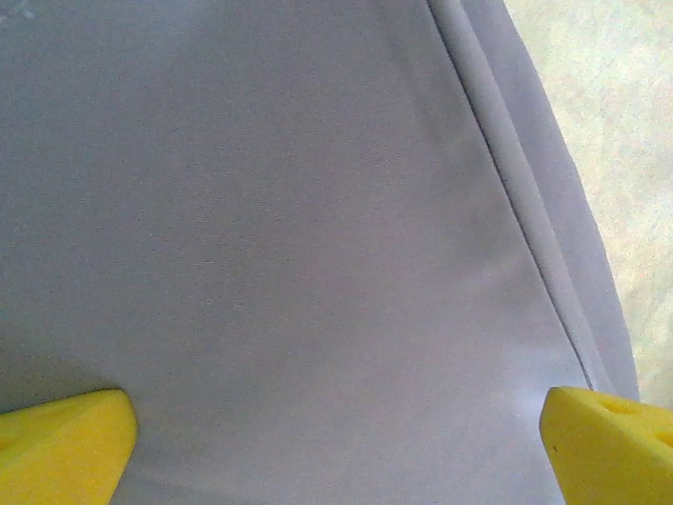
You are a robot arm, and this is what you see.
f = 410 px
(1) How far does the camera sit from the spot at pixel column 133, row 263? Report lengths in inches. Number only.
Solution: 3.3
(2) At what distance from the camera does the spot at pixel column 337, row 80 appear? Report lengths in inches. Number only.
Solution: 3.7
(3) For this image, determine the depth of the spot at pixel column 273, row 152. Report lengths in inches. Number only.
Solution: 3.6
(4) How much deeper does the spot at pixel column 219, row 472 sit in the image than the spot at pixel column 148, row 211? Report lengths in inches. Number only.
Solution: 1.1
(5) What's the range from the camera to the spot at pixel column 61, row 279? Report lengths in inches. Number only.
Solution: 3.1
